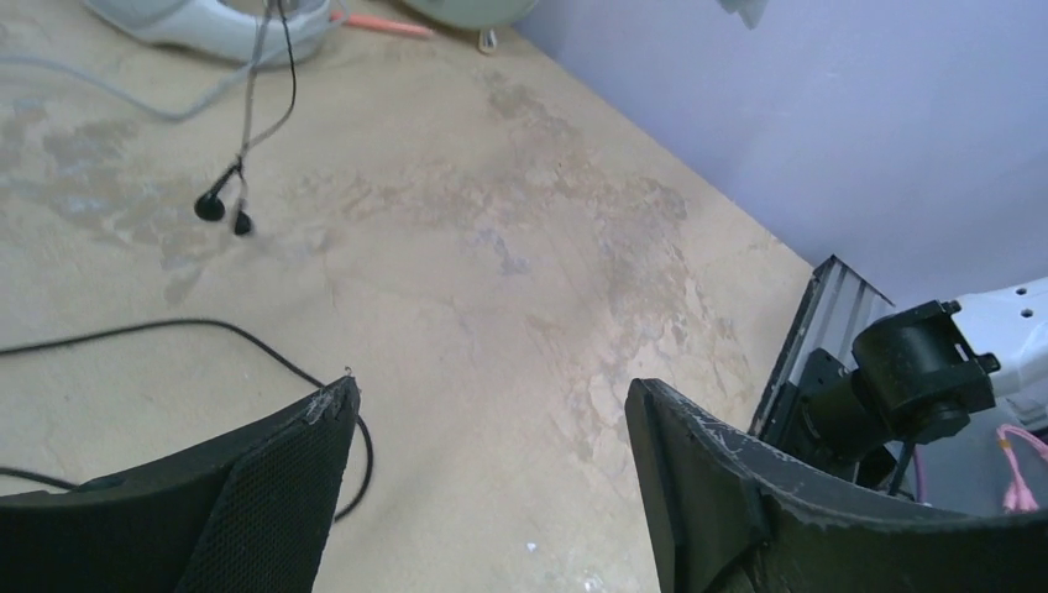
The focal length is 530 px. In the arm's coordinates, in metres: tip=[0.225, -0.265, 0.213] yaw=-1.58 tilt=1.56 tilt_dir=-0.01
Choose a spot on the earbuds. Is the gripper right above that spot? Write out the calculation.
Earbuds: at (208, 206)
Going straight down, the gripper lands at: (390, 576)
Gap right in the picture: about -0.172 m
Gap up in the picture: about 0.222 m
Picture right, in the arm's axes = (cos(yaw), sin(yaw)) = (cos(-1.58), sin(-1.58)) = (-0.009, -1.000)
Picture up, in the arm's axes = (-sin(yaw), cos(yaw)) = (1.000, -0.009)
Move = gap right * picture right + gap up * picture up = -0.172 * (-0.009, -1.000) + 0.222 * (1.000, -0.009) = (0.224, 0.170) m
Target = tip + move = (0.225, -0.265) + (0.224, 0.170) = (0.449, -0.095) m
Distance to move = sqrt(0.224^2 + 0.170^2) = 0.281 m
Lined up (within 0.02 m)? 0.281 >= 0.02, so no
